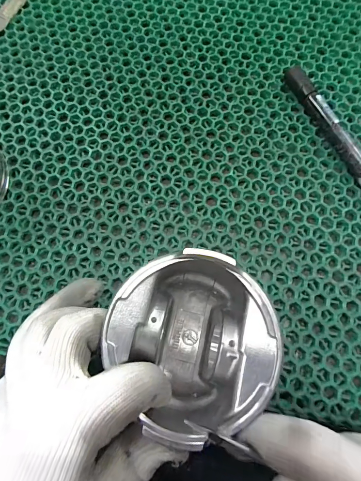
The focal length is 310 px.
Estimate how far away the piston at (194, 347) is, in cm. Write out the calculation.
Edges: (191, 248), (191, 451)
Physical size ~ 12.5 cm
Size in pixels = 451 - 248 = 203 px
Depth = focal length * physical size / size in pixels = 310 * 12.5 / 203 = 19.1 cm
